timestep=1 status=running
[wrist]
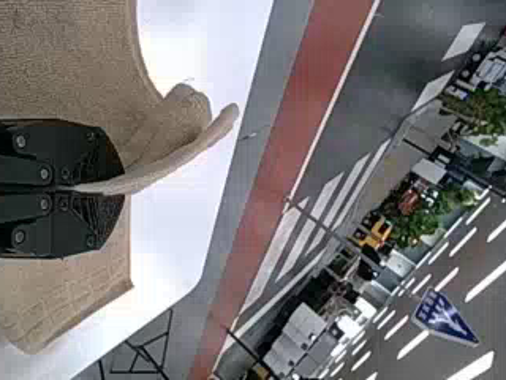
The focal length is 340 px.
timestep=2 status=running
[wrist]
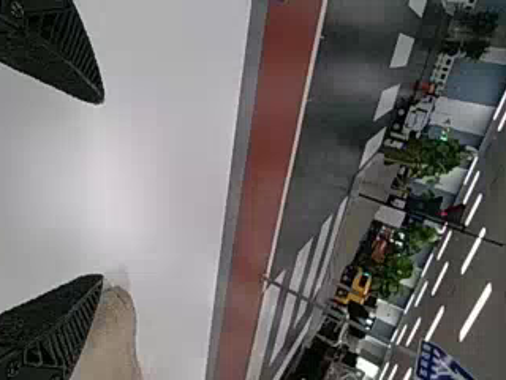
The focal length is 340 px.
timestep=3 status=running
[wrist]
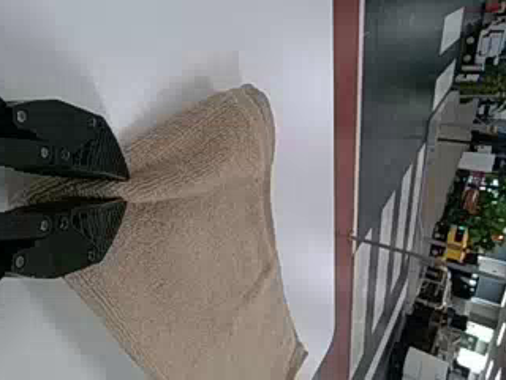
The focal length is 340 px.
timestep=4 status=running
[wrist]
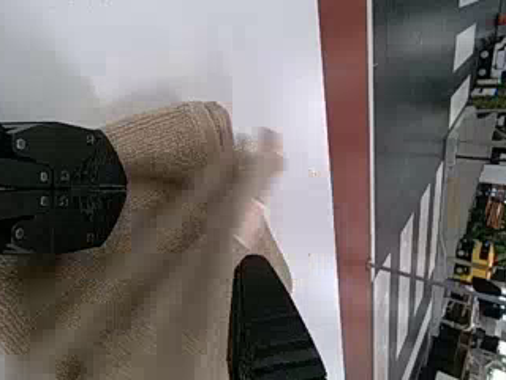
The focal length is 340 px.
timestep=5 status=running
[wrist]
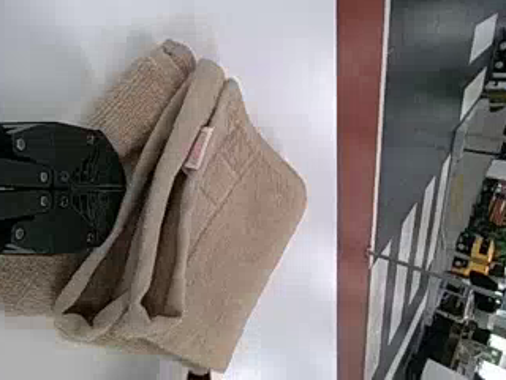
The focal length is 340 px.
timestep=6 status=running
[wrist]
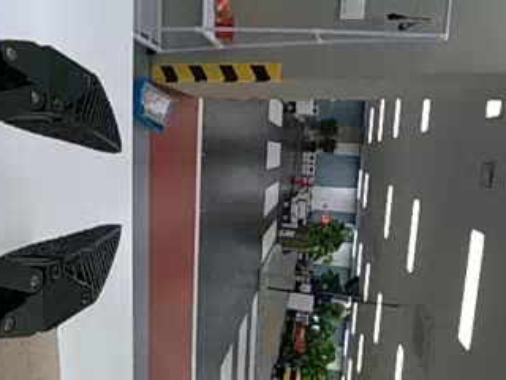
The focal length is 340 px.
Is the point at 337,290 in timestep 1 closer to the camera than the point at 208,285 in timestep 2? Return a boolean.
false
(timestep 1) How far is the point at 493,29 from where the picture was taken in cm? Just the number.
807
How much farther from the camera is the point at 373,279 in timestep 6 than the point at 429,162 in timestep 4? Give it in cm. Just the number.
455
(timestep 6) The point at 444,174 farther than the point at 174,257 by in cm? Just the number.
207
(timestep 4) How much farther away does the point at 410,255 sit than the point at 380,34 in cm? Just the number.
207
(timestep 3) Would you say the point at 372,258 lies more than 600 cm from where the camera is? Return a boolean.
false
